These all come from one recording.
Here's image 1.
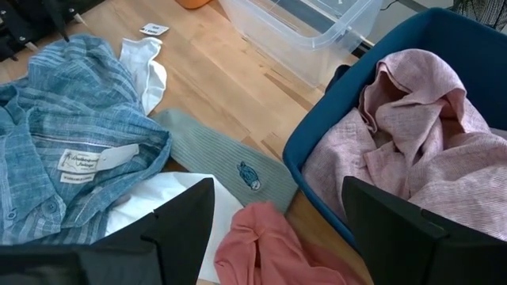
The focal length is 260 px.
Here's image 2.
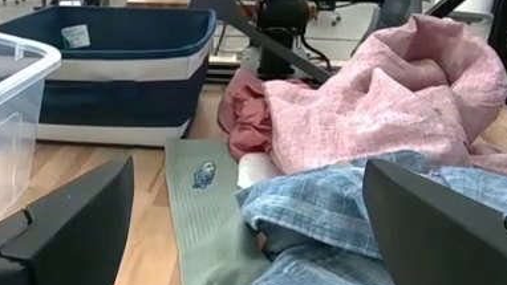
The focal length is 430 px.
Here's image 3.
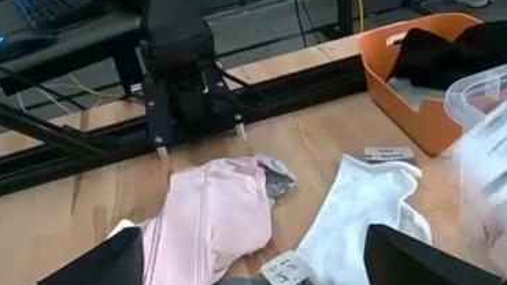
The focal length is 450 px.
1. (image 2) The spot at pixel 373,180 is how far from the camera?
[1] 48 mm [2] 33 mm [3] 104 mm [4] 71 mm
[3] 104 mm
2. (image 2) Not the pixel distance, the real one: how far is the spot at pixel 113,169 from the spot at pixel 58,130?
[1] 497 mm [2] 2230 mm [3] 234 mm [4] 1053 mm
[1] 497 mm
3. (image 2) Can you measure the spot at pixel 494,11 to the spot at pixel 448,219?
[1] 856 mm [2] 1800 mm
[1] 856 mm
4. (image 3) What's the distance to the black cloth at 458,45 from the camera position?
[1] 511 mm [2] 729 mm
[1] 511 mm
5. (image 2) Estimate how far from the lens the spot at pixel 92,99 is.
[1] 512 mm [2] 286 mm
[1] 512 mm
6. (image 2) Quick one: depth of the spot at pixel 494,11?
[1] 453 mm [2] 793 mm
[2] 793 mm
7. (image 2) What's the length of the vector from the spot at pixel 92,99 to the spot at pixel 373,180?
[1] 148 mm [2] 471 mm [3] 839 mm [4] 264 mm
[2] 471 mm
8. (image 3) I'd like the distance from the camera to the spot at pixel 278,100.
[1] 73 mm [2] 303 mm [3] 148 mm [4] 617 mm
[4] 617 mm
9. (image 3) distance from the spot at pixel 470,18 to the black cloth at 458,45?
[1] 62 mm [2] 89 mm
[2] 89 mm
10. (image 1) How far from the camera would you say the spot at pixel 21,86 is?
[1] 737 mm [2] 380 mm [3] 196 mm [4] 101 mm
[2] 380 mm
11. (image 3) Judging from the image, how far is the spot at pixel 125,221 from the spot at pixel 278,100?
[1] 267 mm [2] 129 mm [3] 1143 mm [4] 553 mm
[1] 267 mm
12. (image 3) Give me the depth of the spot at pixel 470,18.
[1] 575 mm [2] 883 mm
[1] 575 mm
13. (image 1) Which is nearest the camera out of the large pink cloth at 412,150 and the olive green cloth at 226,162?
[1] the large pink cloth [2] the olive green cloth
[1] the large pink cloth
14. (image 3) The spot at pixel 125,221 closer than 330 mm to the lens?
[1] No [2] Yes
[1] No
